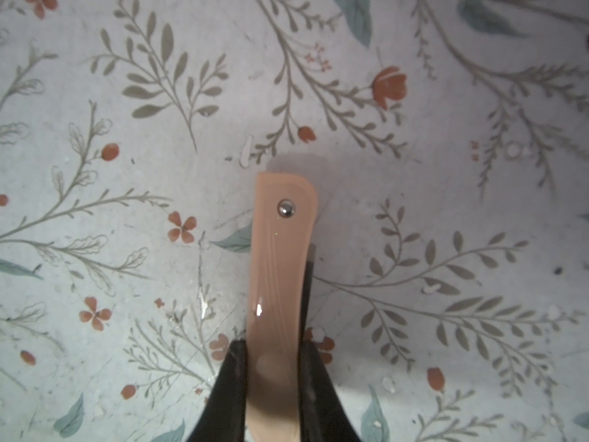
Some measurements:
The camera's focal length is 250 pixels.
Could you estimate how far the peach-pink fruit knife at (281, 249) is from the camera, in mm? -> About 93 mm from the camera.
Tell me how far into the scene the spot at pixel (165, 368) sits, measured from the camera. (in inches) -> That's 4.2 in.
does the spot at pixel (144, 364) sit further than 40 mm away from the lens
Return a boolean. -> True
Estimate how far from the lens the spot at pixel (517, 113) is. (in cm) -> Maybe 8.9 cm.
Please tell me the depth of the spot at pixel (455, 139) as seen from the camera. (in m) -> Close to 0.090 m.
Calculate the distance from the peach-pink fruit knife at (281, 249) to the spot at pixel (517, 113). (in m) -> Close to 0.090 m.
